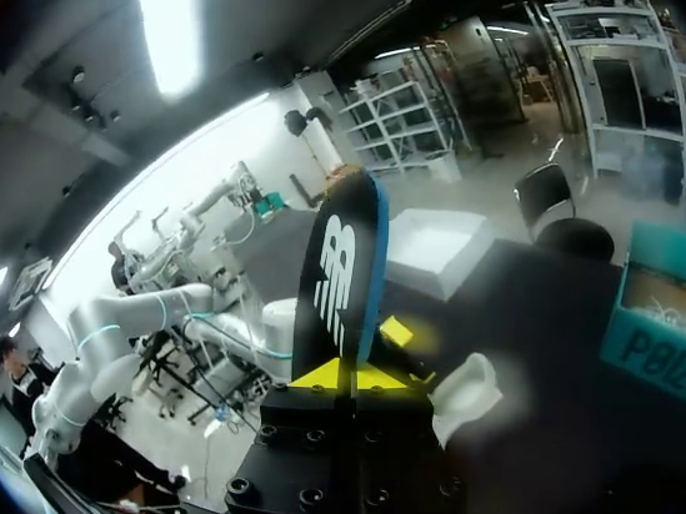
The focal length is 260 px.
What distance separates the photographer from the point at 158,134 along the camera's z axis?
3.502m

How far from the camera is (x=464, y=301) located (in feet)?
2.081

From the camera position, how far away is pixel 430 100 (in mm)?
2951

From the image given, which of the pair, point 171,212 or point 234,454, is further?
point 171,212

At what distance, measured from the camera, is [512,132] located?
3.579 meters

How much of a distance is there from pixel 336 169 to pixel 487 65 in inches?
149.86

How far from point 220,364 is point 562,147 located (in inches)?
180.12

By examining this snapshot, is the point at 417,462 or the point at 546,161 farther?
the point at 546,161

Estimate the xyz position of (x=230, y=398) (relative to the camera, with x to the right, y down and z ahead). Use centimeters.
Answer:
(-94.7, 116.9, 182.7)

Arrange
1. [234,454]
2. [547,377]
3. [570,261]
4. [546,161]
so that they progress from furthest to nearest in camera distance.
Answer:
[546,161]
[234,454]
[570,261]
[547,377]

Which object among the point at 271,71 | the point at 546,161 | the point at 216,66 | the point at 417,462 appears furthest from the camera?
the point at 271,71

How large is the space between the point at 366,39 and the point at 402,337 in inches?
214.88

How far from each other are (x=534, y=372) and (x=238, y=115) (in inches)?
206.83

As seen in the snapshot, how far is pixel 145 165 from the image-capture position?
355.2 centimetres

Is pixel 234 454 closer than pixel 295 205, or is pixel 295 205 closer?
pixel 234 454

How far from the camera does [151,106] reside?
114.10 inches

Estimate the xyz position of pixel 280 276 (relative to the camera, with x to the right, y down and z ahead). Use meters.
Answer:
(-0.327, 0.100, 1.354)

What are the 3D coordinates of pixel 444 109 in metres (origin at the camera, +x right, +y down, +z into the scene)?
(1.332, -1.993, 2.947)

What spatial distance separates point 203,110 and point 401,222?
4.706m

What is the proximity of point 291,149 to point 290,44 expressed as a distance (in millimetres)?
2207

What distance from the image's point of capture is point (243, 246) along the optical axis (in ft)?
7.774

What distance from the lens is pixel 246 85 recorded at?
400.3 centimetres

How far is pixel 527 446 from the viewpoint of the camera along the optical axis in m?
0.277
